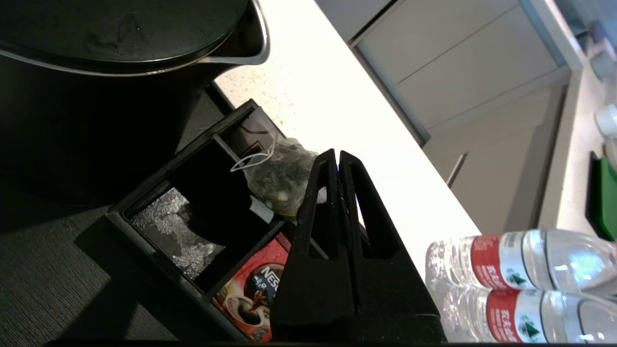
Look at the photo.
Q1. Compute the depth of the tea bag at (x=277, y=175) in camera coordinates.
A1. About 212mm.

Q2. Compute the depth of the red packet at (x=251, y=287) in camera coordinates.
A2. About 253mm.

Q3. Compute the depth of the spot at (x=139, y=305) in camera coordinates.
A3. About 240mm.

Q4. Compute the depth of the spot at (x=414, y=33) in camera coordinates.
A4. About 1801mm.

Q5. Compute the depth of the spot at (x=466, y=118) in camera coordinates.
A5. About 1761mm.

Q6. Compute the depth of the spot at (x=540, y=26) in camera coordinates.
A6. About 1366mm.

